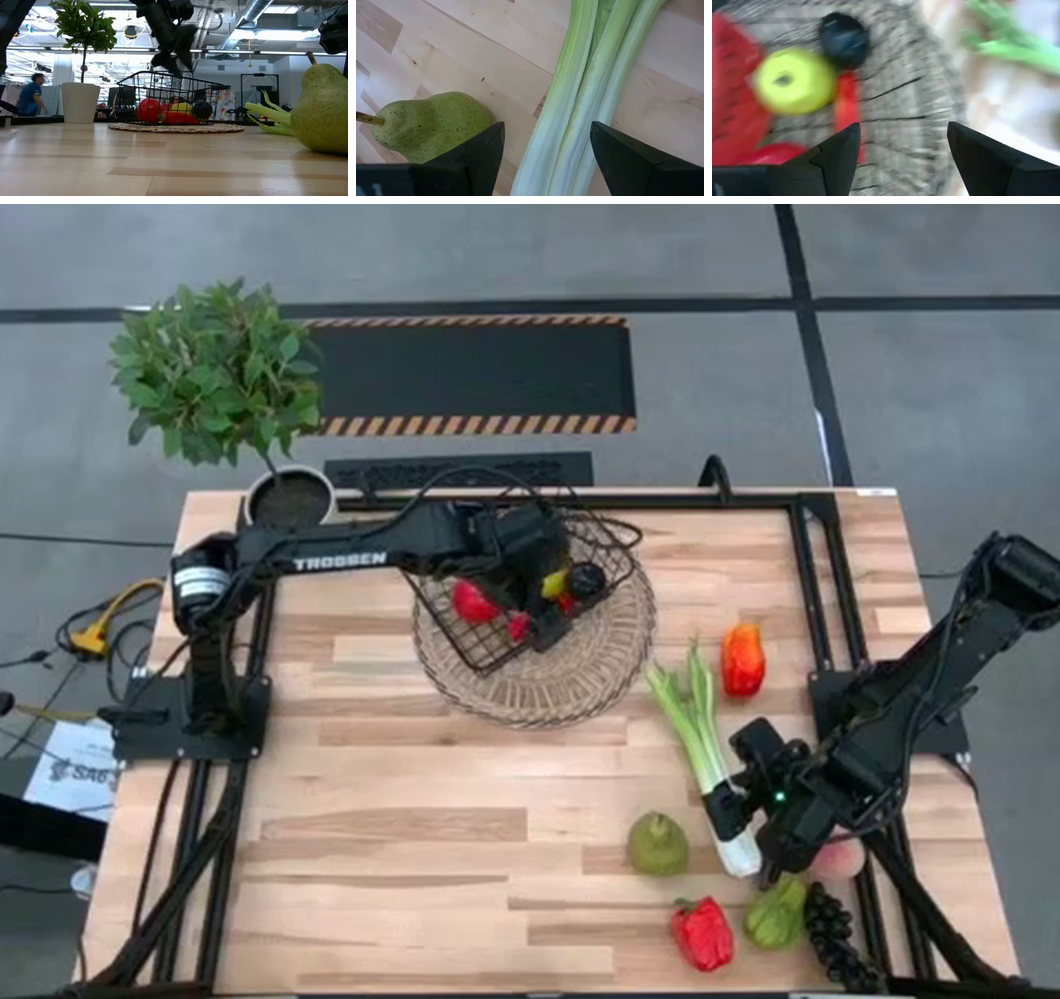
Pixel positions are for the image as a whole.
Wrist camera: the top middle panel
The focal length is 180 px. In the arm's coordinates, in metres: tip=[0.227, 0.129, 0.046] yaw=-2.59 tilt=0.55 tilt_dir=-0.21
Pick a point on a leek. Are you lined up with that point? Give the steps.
Leek: at (584, 103)
Going straight down, the gripper lands at: (557, 123)
Gap right in the image ≈ 0.018 m
Gap up in the image ≈ 0.015 m
Image right, in the arm's axes = (cos(yaw), sin(yaw)) = (cos(-2.59), sin(-2.59)) = (-0.852, -0.524)
Image up, in the arm's axes = (-sin(yaw), cos(yaw)) = (0.524, -0.852)
Move = gap right · image right + gap up · image up = 0.018 · (-0.852, -0.524) + 0.015 · (0.524, -0.852) = (-0.007, -0.022) m
Target = tip + move = (0.227, 0.129) + (-0.007, -0.022) = (0.220, 0.107) m
Distance to move = √((-0.007)² + (-0.022)²) = 0.023 m
Lined up (within 0.02 m)? 0.023 ≥ 0.02, so no
